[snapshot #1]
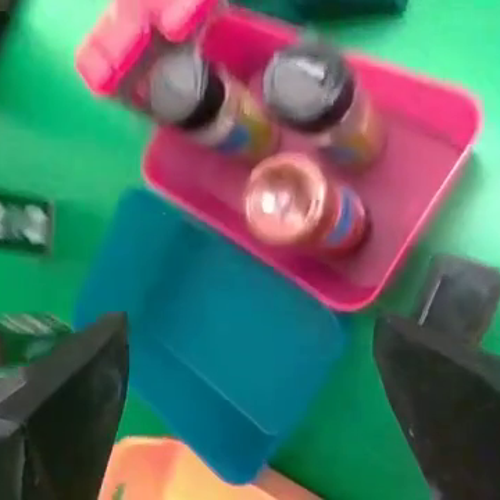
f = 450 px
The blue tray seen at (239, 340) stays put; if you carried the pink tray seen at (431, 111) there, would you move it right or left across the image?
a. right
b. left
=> b
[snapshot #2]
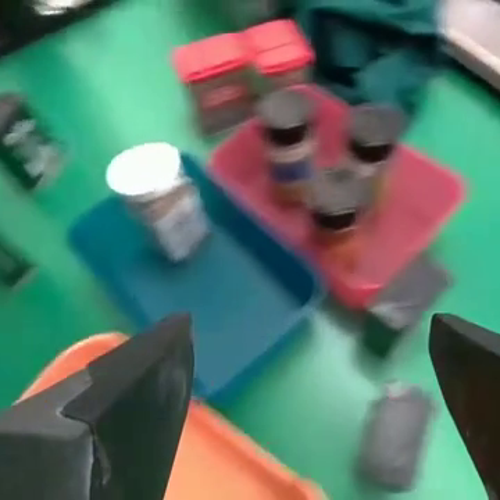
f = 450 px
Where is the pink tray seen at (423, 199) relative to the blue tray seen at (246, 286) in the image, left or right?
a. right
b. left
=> a
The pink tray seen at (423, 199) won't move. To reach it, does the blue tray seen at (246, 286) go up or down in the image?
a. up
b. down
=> a
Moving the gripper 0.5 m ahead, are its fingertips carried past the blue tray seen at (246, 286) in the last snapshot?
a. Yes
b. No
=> a
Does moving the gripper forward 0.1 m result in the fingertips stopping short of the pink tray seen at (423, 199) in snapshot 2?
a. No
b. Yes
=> b
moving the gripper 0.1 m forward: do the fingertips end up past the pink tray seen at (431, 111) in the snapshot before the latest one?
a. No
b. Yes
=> a
